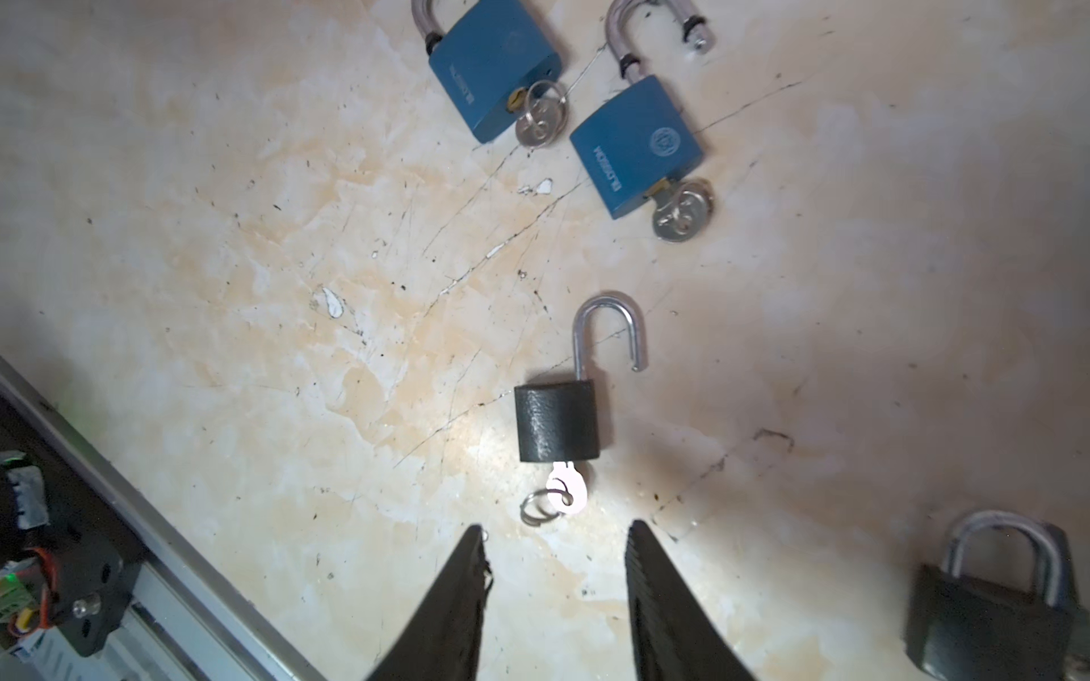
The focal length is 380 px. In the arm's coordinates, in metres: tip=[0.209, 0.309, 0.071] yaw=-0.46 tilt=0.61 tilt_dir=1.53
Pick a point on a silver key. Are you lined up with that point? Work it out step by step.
Silver key: pixel (565, 487)
Going straight down, the gripper lands at: (589, 481)
Gap right in the image ≈ -0.009 m
Gap up in the image ≈ -0.002 m
Image right, in the arm's axes = (cos(yaw), sin(yaw)) = (cos(-0.46), sin(-0.46)) = (0.896, -0.444)
Image up, in the arm's axes = (-sin(yaw), cos(yaw)) = (0.444, 0.896)
Move = gap right * image right + gap up * image up = -0.009 * (0.896, -0.444) + (-0.002) * (0.444, 0.896) = (-0.009, 0.002) m
New position = tip + move = (0.209, 0.309) + (-0.009, 0.002) = (0.200, 0.311) m
Distance to move = sqrt((-0.009)^2 + 0.002^2) = 0.009 m
Lined up (within 0.02 m)? 0.009 < 0.02, so yes
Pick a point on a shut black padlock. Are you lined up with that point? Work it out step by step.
Shut black padlock: pixel (991, 602)
Going straight down, the gripper lands at: (589, 481)
Gap right in the image ≈ 0.119 m
Gap up in the image ≈ -0.021 m
Image right, in the arm's axes = (cos(yaw), sin(yaw)) = (cos(-0.46), sin(-0.46)) = (0.896, -0.444)
Image up, in the arm's axes = (-sin(yaw), cos(yaw)) = (0.444, 0.896)
Move = gap right * image right + gap up * image up = 0.119 * (0.896, -0.444) + (-0.021) * (0.444, 0.896) = (0.097, -0.072) m
New position = tip + move = (0.209, 0.309) + (0.097, -0.072) = (0.306, 0.237) m
Distance to move = sqrt(0.097^2 + (-0.072)^2) = 0.121 m
Lined up (within 0.02 m)? 0.121 >= 0.02, so no
